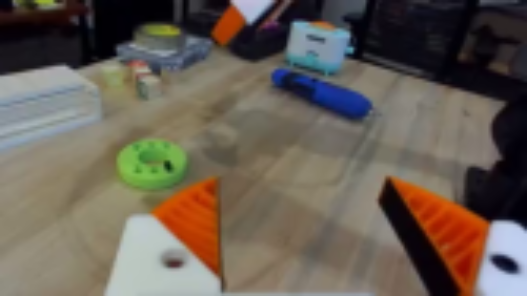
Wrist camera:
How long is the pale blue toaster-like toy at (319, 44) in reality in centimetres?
Around 13.1 cm
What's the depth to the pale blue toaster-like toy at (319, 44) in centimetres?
Around 76.6 cm
